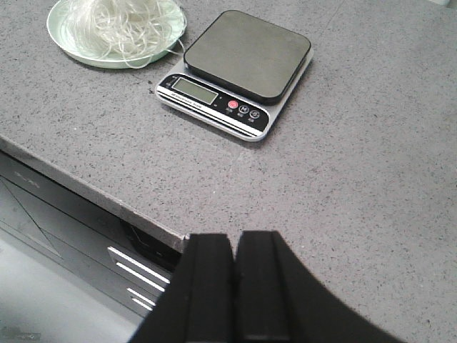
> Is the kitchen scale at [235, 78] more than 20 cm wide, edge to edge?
no
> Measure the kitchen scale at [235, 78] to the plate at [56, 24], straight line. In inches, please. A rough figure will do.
10
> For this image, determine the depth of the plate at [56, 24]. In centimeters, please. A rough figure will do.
48
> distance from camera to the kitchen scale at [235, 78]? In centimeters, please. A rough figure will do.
44
